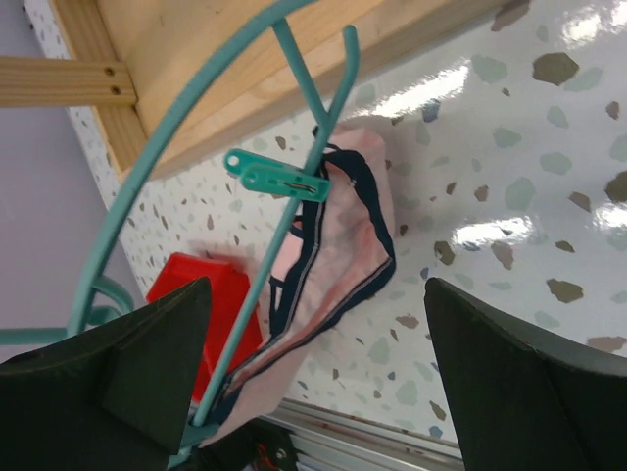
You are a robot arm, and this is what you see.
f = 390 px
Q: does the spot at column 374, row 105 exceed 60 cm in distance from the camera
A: No
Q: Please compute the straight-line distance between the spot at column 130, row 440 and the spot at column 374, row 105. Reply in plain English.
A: Close to 24.7 cm.
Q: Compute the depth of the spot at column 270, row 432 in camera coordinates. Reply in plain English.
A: I'd say 51.6 cm.
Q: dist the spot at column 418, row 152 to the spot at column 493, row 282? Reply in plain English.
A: Approximately 10.1 cm.
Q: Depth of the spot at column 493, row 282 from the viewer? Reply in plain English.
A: 26.0 cm or so.
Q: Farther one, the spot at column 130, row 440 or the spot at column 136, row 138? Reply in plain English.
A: The spot at column 136, row 138 is the more distant one.
